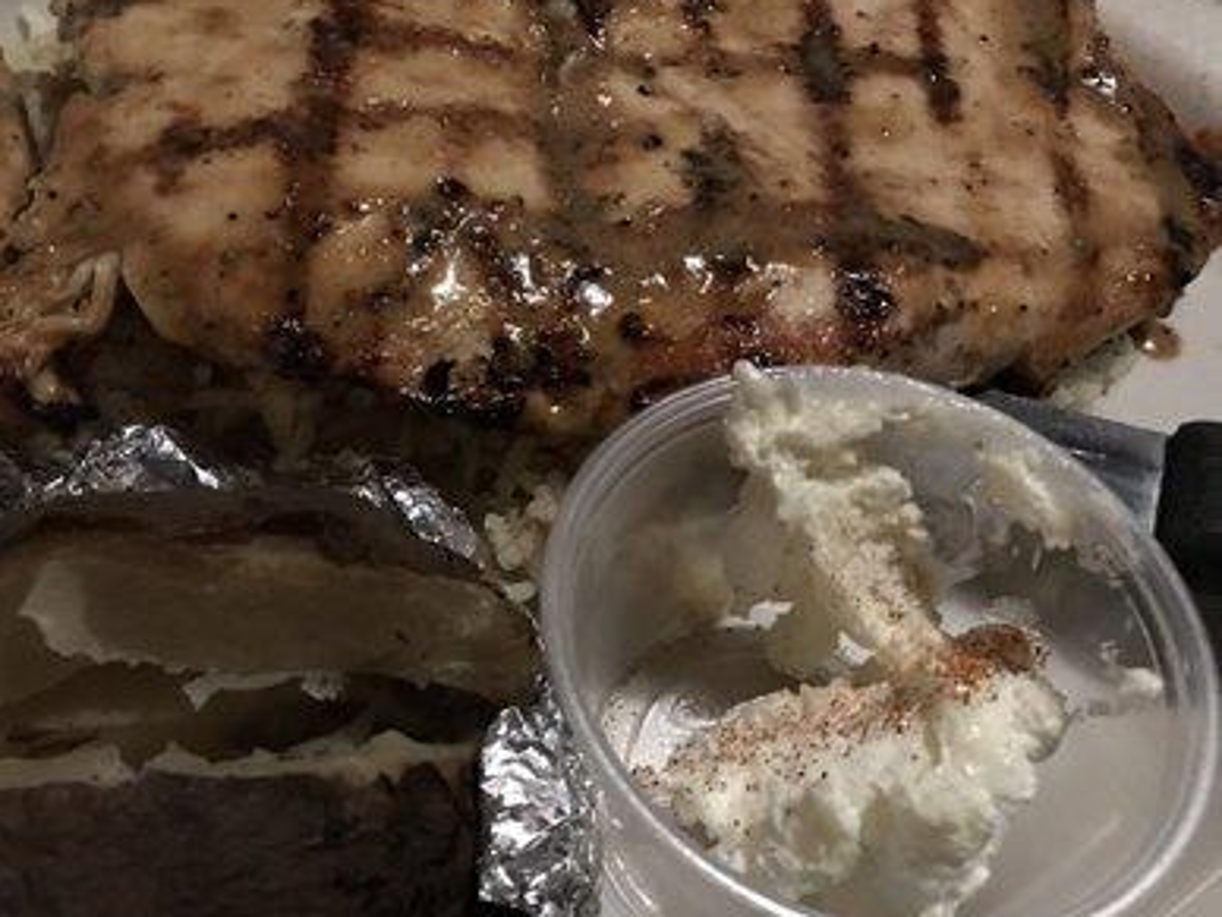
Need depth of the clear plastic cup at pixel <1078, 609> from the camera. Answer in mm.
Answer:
282 millimeters
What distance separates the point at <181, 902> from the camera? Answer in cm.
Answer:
23.4 centimeters
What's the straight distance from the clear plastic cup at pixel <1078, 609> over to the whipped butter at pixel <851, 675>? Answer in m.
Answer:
0.027 meters
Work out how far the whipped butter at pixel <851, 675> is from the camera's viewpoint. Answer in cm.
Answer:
27.4 centimeters
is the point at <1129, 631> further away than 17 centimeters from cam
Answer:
yes
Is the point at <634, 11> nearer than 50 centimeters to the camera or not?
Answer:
yes
